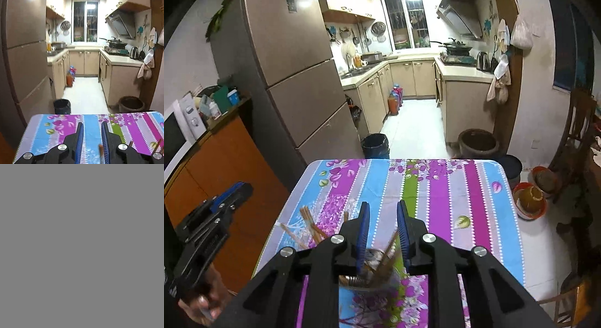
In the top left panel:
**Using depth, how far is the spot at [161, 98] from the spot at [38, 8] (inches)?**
Somewhere around 71.9in.

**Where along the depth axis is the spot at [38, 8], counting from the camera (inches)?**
Somewhere near 30.9in.

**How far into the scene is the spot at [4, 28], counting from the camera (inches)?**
I'd say 19.4in.

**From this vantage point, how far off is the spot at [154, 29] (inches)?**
44.9in.

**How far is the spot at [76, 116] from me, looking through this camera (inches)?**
23.5in from the camera.

